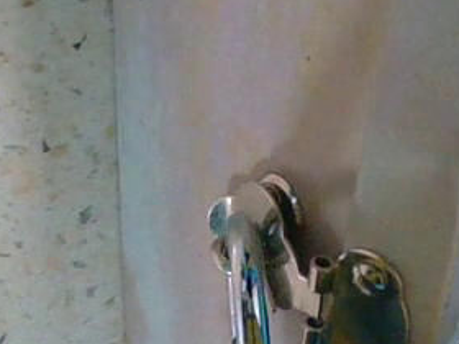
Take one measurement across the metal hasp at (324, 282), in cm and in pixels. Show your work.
True span ≈ 2.2 cm
Edges: (230, 302), (394, 269)
Span in pixels = √((394 - 230)² + (302 - 269)²) = 167 px
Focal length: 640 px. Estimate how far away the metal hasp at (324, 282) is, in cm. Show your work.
Depth = focal length × true span / span in pixels = 640 × 2.2 / 167 = 8.4 cm
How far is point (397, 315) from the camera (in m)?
0.09
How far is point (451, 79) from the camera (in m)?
0.07
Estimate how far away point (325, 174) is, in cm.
9.0
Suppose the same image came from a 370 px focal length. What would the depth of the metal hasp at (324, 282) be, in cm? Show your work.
Depth = focal length × true span / span in pixels = 370 × 2.2 / 167 = 4.9 cm
